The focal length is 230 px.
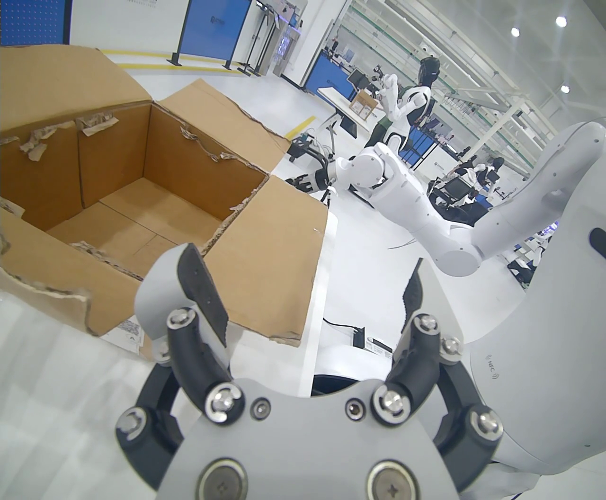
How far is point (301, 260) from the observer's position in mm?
279

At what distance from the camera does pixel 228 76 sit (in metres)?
3.52

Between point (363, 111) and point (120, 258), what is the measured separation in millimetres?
2671

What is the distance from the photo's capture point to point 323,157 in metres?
0.56

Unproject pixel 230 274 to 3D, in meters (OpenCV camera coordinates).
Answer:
(-0.078, 0.025, 0.224)

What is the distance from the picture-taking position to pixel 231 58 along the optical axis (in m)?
3.66

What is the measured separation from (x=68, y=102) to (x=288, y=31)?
6.52 metres

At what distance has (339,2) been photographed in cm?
468.6

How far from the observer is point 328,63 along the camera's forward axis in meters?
5.46

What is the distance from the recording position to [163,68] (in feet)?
8.00

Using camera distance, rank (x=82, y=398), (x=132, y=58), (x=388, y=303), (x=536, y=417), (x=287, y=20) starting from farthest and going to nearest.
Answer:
(x=287, y=20)
(x=132, y=58)
(x=388, y=303)
(x=536, y=417)
(x=82, y=398)

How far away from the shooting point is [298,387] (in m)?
0.35

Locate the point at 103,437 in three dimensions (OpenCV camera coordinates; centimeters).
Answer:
(-21.3, 19.4, 21.1)

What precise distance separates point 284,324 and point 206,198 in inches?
14.62

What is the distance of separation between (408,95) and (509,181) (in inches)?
201.45

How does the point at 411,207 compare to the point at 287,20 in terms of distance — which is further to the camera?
the point at 287,20

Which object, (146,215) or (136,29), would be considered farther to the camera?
(136,29)

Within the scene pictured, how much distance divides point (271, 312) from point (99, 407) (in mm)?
223

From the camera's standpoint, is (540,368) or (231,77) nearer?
(540,368)

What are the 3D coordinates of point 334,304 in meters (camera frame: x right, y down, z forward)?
(0.182, 0.379, 1.582)

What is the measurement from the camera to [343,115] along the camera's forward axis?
7.456 ft

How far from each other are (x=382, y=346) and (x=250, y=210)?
1.33 m

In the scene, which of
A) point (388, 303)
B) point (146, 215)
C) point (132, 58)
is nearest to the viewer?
point (146, 215)
